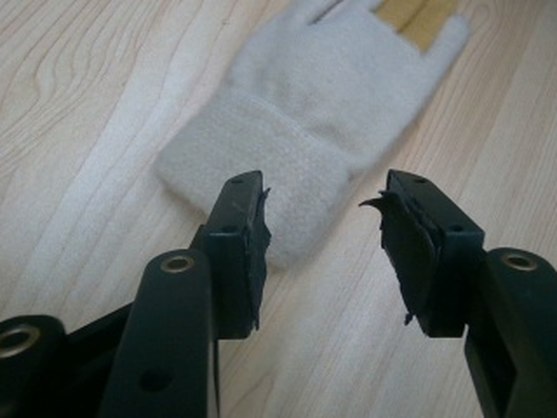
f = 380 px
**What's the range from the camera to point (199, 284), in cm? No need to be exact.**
~7cm

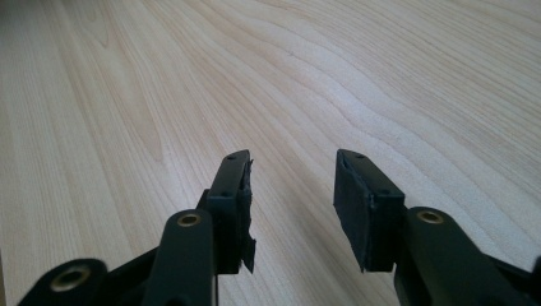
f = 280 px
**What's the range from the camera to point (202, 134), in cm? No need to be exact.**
~18cm

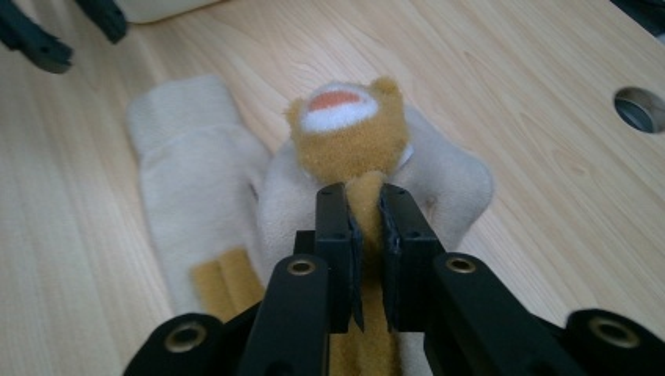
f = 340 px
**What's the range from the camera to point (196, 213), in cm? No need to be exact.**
~21cm

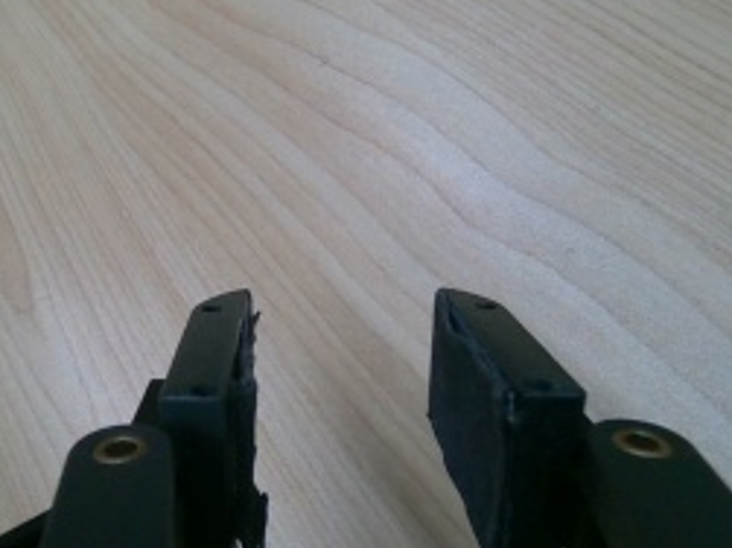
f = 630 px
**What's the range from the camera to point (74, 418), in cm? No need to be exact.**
~15cm

